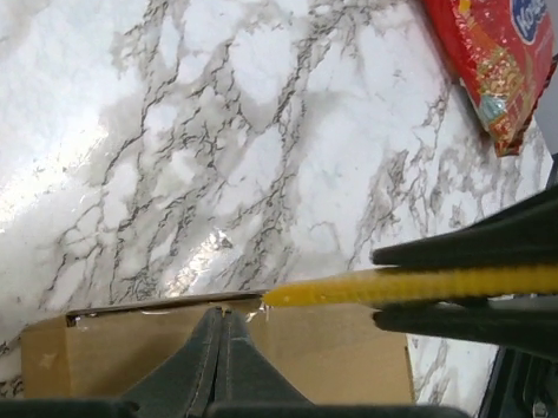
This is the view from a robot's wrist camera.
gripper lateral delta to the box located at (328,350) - 4 cm to the right
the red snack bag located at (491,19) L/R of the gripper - Right
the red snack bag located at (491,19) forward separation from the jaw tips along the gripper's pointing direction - 36 cm
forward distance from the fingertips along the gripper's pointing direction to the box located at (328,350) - 2 cm
